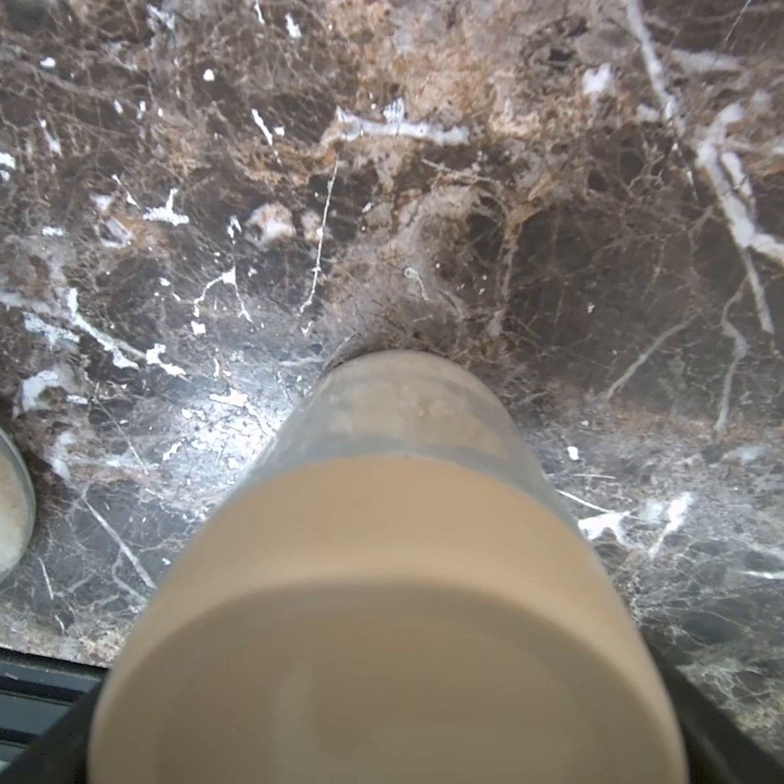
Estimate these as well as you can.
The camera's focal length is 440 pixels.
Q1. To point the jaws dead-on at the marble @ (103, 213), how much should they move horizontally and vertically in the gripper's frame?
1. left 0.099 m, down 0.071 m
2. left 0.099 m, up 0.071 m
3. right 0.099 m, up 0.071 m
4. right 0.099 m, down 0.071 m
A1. 2

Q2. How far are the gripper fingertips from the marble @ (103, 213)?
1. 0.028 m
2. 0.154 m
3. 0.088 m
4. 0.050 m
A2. 2

